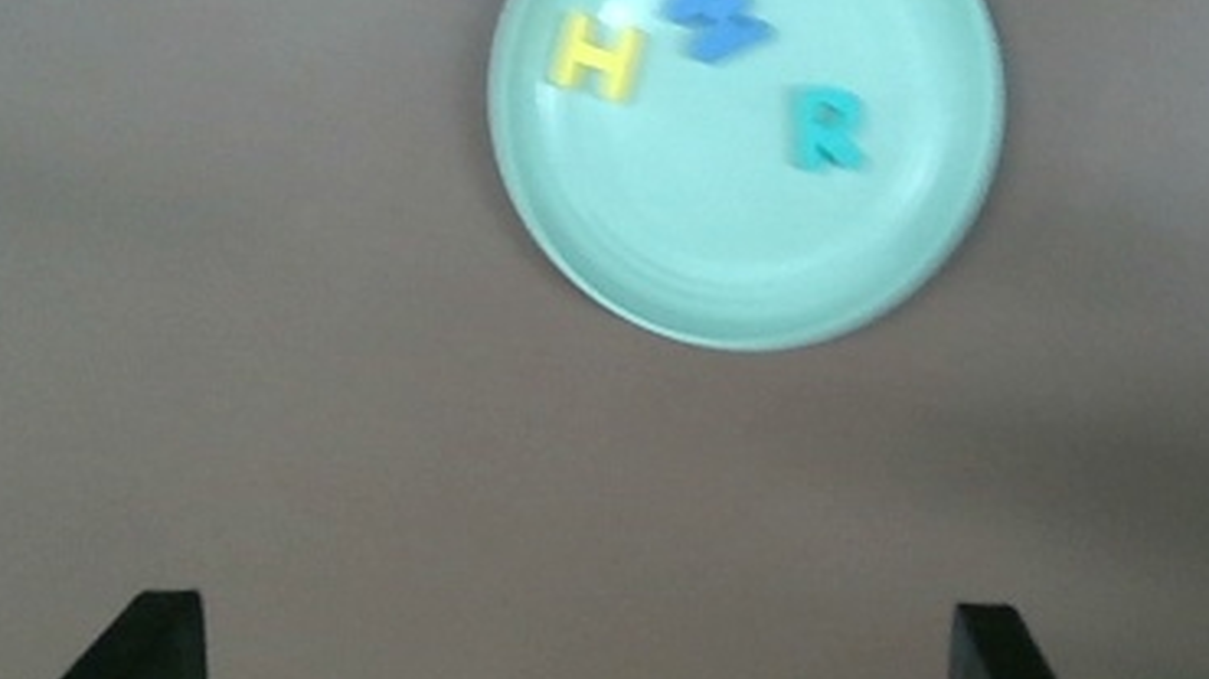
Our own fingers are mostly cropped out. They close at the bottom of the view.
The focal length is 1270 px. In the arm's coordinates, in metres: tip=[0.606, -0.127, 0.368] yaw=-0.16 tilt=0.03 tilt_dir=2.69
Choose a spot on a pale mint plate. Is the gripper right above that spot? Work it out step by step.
Pale mint plate: pixel (749, 83)
Where the gripper would land: (661, 266)
Gap right in the image ≈ 0.037 m
Gap up in the image ≈ 0.076 m
Image right, in the arm's axes = (cos(yaw), sin(yaw)) = (cos(-0.16), sin(-0.16)) = (0.987, -0.159)
Image up, in the arm's axes = (-sin(yaw), cos(yaw)) = (0.159, 0.987)
Move = gap right * image right + gap up * image up = 0.037 * (0.987, -0.159) + 0.076 * (0.159, 0.987) = (0.049, 0.069) m
New position = tip + move = (0.606, -0.127) + (0.049, 0.069) = (0.655, -0.058) m
Length of the move = sqrt(0.049^2 + 0.069^2) = 0.085 m
Lined up (within 0.02 m)? 0.085 >= 0.02, so no
